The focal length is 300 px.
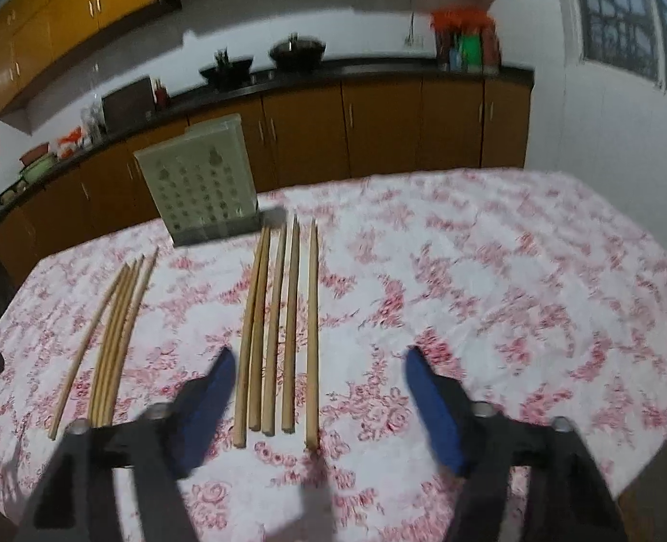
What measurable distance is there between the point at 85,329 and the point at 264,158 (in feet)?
4.302

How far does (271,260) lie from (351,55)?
1.865m

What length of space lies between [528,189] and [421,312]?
0.371m

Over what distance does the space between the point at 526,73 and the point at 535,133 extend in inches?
15.39

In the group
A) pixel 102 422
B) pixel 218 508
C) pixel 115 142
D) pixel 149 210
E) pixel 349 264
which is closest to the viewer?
pixel 218 508

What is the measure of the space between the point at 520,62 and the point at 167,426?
2.164 m

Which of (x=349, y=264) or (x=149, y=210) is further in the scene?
(x=149, y=210)

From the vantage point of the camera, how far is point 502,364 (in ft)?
0.633

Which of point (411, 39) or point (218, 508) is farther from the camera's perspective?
point (411, 39)

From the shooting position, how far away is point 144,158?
28.5 centimetres

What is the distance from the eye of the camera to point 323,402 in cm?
19.1

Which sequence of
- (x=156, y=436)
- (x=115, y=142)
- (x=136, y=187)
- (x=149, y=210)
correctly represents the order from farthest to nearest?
(x=149, y=210) > (x=136, y=187) > (x=115, y=142) > (x=156, y=436)

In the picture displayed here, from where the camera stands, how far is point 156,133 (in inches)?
47.12

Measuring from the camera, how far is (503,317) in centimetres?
22.7

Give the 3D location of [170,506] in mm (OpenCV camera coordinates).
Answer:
(-34, 49, 40)

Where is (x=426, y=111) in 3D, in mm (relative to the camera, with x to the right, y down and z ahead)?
(490, -836, 1337)

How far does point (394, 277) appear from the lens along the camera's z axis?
283mm

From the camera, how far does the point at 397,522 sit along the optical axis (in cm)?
12.2

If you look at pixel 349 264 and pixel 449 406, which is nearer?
pixel 449 406

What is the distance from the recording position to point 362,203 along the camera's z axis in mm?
408

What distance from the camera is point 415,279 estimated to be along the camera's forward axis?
0.278 m

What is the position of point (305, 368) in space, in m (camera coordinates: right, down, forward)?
(-0.021, 0.074, 0.215)

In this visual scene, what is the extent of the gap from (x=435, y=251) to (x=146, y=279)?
35.0 centimetres
